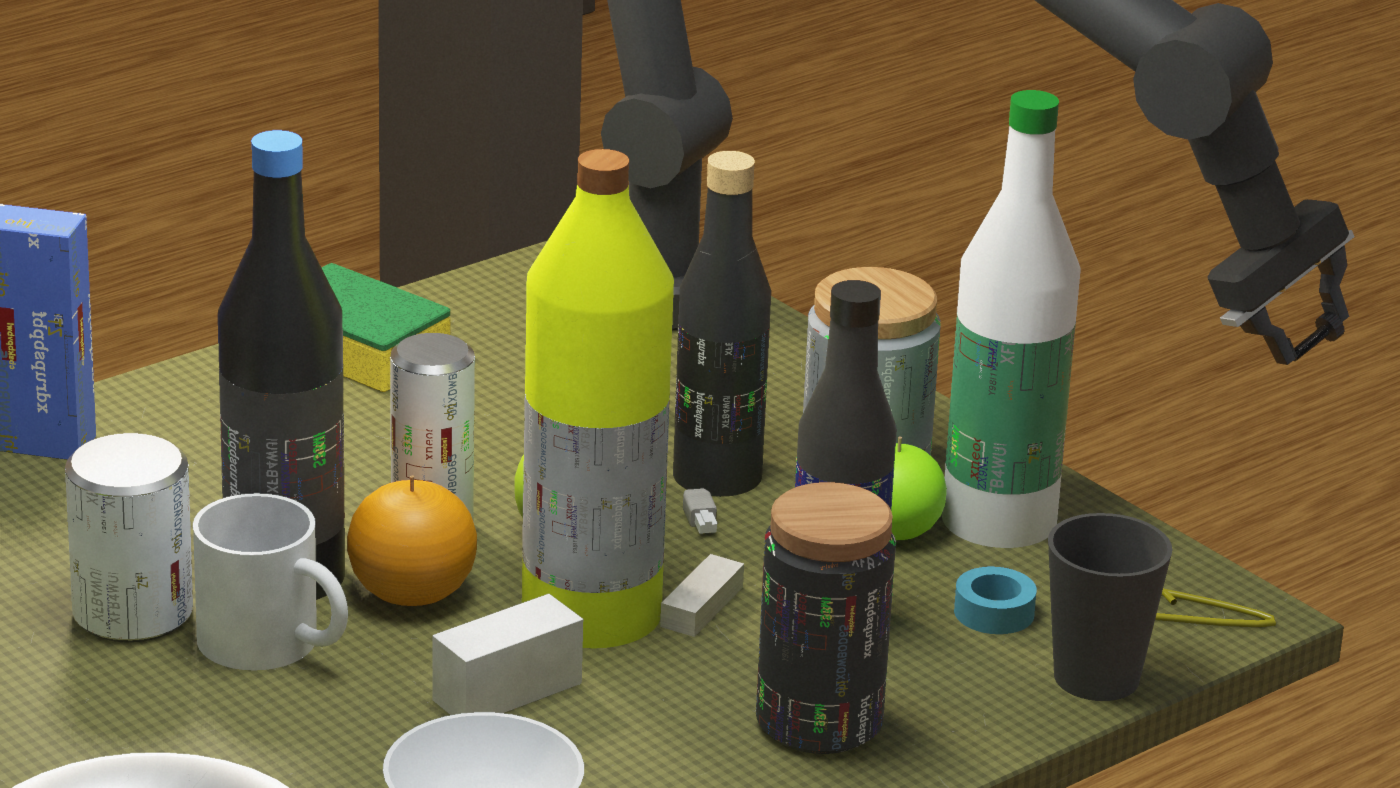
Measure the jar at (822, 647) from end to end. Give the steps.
Actual size ≈ 16.0 cm
Endpoints: (815, 753), (834, 483)
Size in the image = sqrt((834 - 815)^2 + (753 - 483)^2) = 271 px
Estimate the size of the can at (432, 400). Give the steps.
Actual size ≈ 9.5 cm
Endpoints: (432, 333), (432, 482)
Size in the image = 482 - 333 = 149 px
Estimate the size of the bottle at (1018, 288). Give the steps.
Actual size ≈ 30.7 cm
Endpoints: (995, 546), (1036, 90)
Size in the image = sqrt((1036 - 995)^2 + (546 - 90)^2) = 458 px
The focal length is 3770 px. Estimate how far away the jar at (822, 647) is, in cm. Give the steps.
Depth = focal length * actual size / size in the image = 3770 * 16.0 / 271 = 222.6 cm
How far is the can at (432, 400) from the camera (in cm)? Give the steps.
Depth = focal length * actual size / size in the image = 3770 * 9.5 / 149 = 240.4 cm
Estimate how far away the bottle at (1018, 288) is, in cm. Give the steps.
Depth = focal length * actual size / size in the image = 3770 * 30.7 / 458 = 252.7 cm
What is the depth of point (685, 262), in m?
2.699
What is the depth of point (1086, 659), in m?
2.276
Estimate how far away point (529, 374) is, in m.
2.265
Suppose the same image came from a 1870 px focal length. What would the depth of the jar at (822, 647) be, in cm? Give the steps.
Depth = focal length * actual size / size in the image = 1870 * 16.0 / 271 = 110.4 cm
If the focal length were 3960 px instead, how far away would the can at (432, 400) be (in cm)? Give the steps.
Depth = focal length * actual size / size in the image = 3960 * 9.5 / 149 = 252.5 cm
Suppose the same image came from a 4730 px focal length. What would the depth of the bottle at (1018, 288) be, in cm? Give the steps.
Depth = focal length * actual size / size in the image = 4730 * 30.7 / 458 = 317.1 cm
